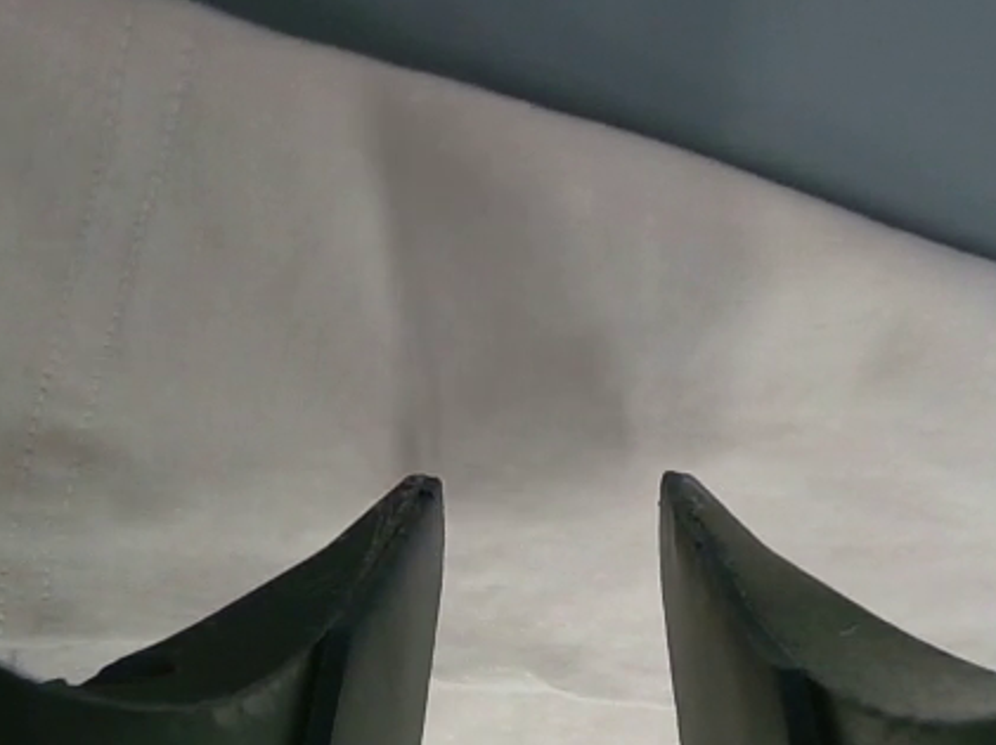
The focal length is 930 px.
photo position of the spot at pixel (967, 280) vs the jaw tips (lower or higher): higher
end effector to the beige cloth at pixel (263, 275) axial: 1.8 cm
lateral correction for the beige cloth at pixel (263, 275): 4.2 cm left
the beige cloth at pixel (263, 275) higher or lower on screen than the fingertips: higher
